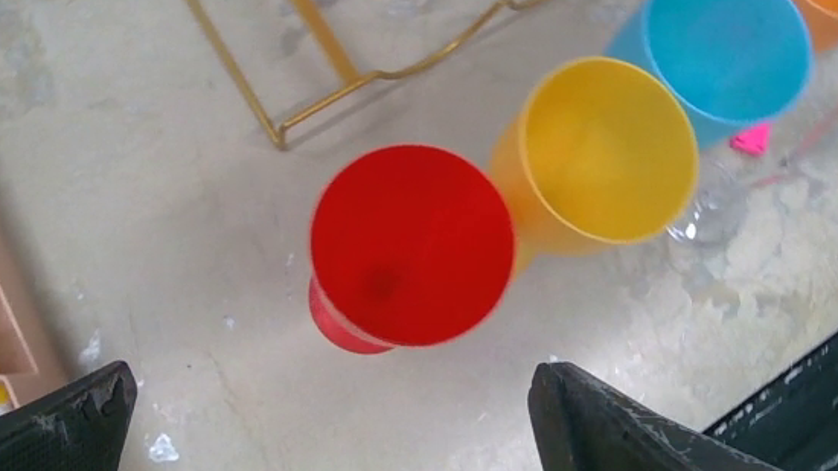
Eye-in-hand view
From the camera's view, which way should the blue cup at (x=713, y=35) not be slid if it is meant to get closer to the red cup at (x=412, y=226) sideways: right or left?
right
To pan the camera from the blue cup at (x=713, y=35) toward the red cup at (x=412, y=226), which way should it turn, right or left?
left
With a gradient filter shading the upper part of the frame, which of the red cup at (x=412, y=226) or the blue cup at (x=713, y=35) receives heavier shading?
the blue cup
